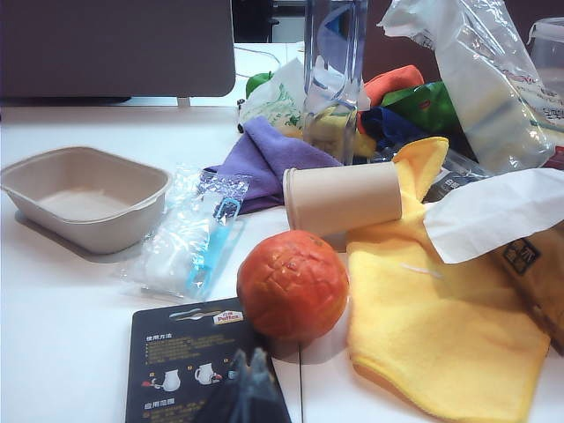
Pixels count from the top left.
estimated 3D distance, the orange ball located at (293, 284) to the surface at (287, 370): 2.5 inches
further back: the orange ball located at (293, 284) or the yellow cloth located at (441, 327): the yellow cloth
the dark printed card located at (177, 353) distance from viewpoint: 10.5 inches
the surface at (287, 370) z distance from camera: 10.5 inches
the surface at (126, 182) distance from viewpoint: 17.0 inches
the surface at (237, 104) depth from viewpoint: 28.7 inches
